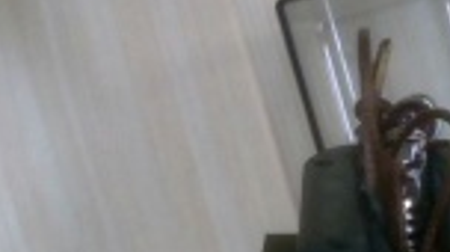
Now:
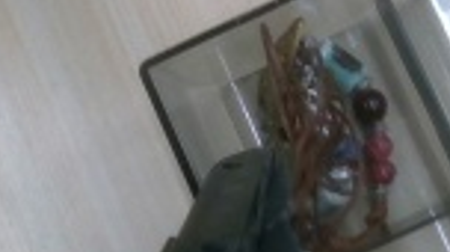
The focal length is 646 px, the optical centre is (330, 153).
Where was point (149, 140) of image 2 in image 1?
[241, 63]
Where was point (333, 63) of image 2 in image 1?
moved
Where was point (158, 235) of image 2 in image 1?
[238, 152]
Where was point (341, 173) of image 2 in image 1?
moved
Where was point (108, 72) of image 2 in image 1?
out of view
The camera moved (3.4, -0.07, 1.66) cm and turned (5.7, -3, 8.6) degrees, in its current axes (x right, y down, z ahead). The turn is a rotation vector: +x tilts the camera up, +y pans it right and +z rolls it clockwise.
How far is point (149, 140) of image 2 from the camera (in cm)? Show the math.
Match in image 1: (241, 63)
Lens distortion: small
With the camera's turn undone = (241, 63) rotated by (-5.7, 3, -8.6) degrees = (268, 140)
Parallax in x = 268 − 149 = 119 px
Pixels from centre = 268 − 330 = -62 px
Depth = (focal length × move right − pixels from centre × move ahead) ÷ parallax = (646 × 3.4 − (-62) × 1.66) ÷ 119 = (2196.4 − (-102.92)) ÷ 119 = 2299.32 ÷ 119 = 19.3 cm
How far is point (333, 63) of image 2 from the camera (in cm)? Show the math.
Match in image 1: it moved, so can't triangulate
Depth by eye ≈ 17.2 cm
